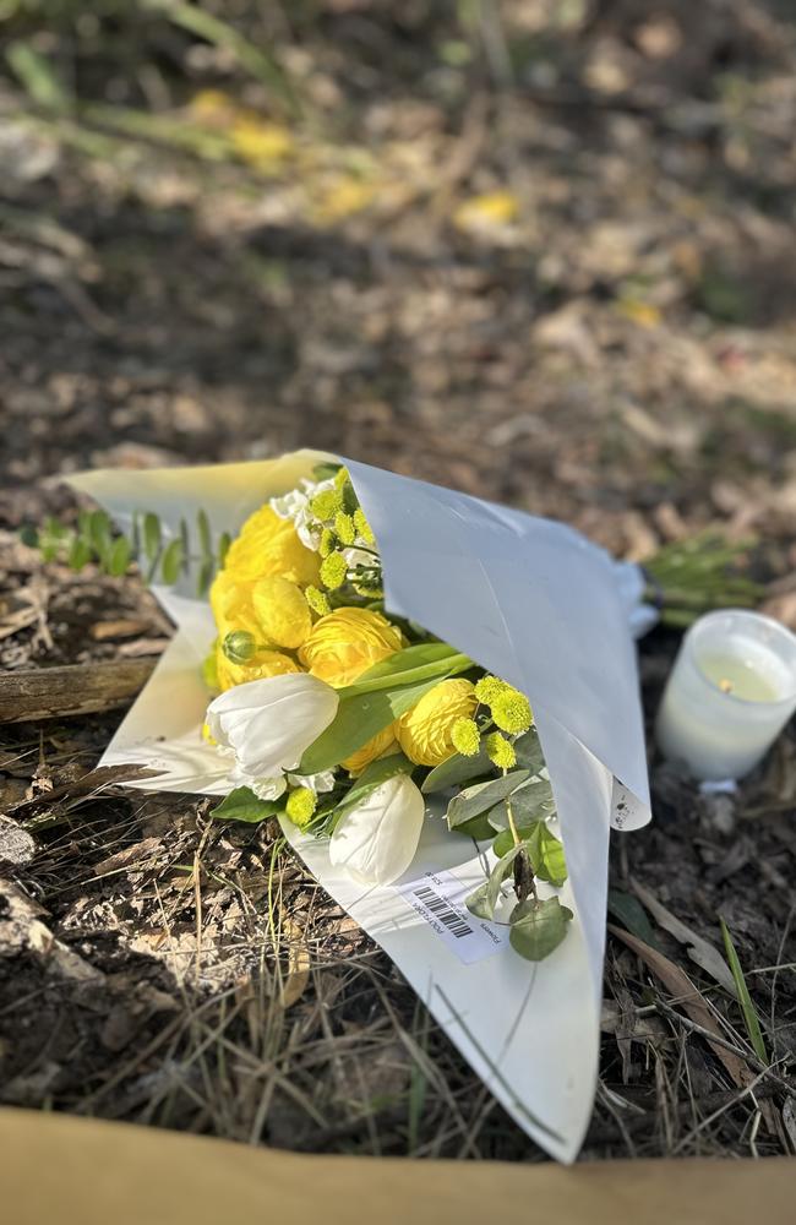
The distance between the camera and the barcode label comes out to 21.7 inches.
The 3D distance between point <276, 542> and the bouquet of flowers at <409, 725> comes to 4.5 inches.
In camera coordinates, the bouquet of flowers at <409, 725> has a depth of 22.4 inches.
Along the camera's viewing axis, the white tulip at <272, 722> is 21.2 inches out.
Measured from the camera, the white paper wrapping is 21.4 inches away.
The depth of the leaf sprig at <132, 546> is 28.1 inches.
